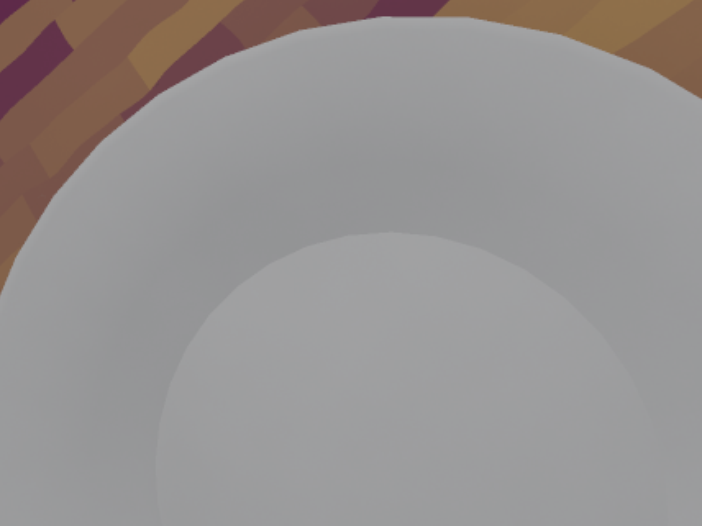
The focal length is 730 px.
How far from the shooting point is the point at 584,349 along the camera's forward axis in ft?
0.583

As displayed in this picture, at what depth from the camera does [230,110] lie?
0.604ft

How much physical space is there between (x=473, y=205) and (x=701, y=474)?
0.261 feet

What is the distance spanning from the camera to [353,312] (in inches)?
7.53

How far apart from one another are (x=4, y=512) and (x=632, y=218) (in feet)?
0.592

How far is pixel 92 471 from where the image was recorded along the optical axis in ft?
0.665

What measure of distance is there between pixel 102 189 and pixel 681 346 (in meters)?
0.147

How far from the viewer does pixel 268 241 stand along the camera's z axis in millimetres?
195

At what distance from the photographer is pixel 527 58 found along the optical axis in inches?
6.49

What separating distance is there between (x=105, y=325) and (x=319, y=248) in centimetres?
6.4

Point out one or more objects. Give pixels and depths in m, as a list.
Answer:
- plate (415,321): 0.187 m

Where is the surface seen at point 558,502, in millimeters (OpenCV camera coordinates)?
(50, 58, 179)

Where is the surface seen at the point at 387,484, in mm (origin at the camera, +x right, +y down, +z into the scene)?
(9, 57, 189)

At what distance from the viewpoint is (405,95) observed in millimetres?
176

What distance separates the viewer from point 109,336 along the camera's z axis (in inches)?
7.89
